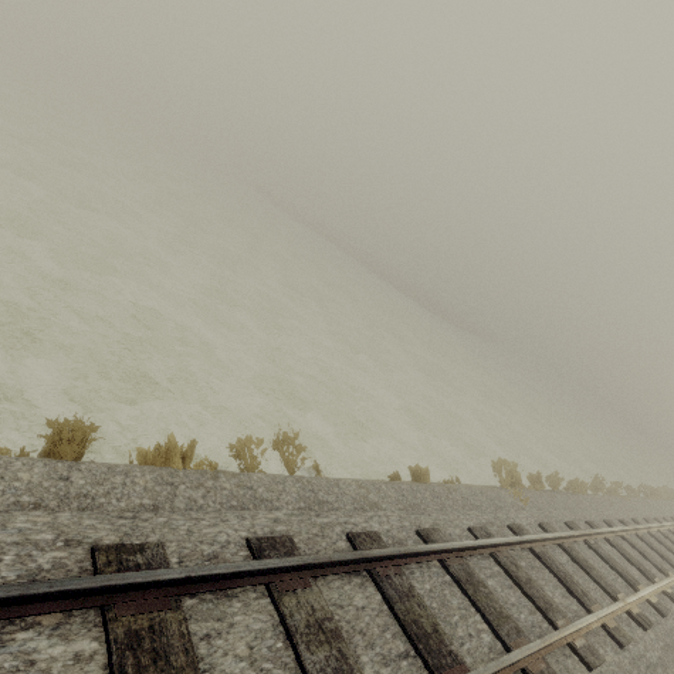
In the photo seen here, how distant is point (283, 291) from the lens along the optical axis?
69.9 feet

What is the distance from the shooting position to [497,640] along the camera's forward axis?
5117mm

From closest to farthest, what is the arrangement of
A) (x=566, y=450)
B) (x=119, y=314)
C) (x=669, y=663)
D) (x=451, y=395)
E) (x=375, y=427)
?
(x=669, y=663) < (x=119, y=314) < (x=375, y=427) < (x=451, y=395) < (x=566, y=450)

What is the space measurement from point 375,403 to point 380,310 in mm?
18465

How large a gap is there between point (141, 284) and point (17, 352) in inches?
225

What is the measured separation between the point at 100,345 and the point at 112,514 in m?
5.81

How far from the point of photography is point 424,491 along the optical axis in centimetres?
808

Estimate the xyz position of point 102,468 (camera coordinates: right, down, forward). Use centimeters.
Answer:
(-239, 138, 484)

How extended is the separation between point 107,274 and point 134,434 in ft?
22.4

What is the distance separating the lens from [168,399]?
8.78m

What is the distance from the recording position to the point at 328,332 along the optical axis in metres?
18.8

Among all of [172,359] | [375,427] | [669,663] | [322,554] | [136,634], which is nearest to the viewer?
[136,634]

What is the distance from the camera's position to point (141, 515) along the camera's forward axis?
443 cm

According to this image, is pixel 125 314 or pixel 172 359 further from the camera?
pixel 125 314

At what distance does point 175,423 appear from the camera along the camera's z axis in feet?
26.8

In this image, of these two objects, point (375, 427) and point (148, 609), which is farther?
point (375, 427)

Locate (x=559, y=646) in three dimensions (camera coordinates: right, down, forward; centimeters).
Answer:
(295, 410, 547)

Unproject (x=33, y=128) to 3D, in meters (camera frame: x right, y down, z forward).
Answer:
(-14.12, -9.68, 23.64)

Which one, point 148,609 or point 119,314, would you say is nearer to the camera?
point 148,609

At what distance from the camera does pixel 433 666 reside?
4.22 metres
